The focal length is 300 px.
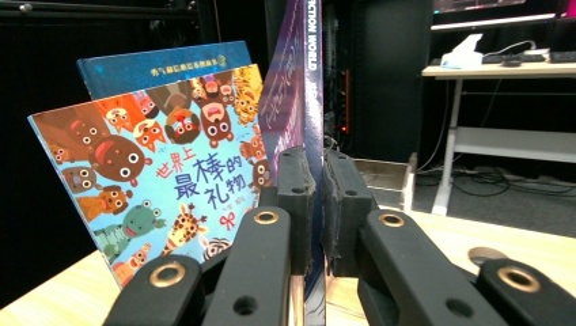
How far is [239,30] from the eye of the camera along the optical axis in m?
1.363

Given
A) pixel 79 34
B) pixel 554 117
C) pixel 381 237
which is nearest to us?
pixel 381 237

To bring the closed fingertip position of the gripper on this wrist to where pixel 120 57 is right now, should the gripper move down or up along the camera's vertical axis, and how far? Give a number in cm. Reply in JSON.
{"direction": "up", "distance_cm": 11.2}

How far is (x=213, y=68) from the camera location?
1.232 ft

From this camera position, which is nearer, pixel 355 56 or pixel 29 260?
pixel 29 260

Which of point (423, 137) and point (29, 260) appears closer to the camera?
point (29, 260)

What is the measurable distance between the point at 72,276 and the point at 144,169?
27.4cm

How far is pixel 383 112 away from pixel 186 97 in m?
1.588

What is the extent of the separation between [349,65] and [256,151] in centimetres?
168.5

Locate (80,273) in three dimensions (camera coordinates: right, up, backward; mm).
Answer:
(-308, -165, -436)

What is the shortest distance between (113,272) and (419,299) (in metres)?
0.302

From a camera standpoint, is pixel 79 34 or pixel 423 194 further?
pixel 423 194

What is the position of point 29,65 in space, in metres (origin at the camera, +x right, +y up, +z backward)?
(-0.751, 0.282, -0.853)

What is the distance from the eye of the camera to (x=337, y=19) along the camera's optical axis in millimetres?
1866

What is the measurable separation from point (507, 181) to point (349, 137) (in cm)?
98.6

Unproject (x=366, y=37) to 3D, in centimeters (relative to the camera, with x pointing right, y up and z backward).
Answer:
(48.1, 76.7, -179.6)

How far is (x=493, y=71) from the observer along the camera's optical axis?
112.5 centimetres

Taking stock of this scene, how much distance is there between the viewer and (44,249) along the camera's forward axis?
0.933 m

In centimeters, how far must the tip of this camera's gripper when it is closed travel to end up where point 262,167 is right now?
31.0

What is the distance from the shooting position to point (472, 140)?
5.374ft

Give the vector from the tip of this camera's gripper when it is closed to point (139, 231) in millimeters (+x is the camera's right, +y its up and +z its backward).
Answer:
(-155, -61, -178)

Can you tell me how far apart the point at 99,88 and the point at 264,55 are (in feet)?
3.827

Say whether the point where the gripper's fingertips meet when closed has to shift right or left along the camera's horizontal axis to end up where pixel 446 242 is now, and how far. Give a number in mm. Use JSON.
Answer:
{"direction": "right", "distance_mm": 217}

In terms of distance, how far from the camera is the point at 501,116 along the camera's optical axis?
5.218 feet

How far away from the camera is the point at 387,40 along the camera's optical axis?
5.302ft

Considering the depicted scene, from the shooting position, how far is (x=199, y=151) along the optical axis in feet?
1.128

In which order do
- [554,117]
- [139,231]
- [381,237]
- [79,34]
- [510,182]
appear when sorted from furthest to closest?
1. [510,182]
2. [554,117]
3. [79,34]
4. [139,231]
5. [381,237]
